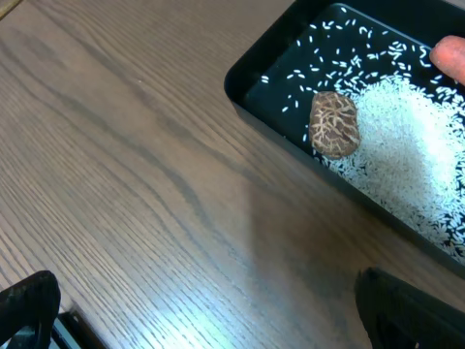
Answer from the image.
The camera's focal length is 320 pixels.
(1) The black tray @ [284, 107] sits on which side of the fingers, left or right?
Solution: Right
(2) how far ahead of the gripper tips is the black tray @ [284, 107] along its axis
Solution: Approx. 23.0 centimeters
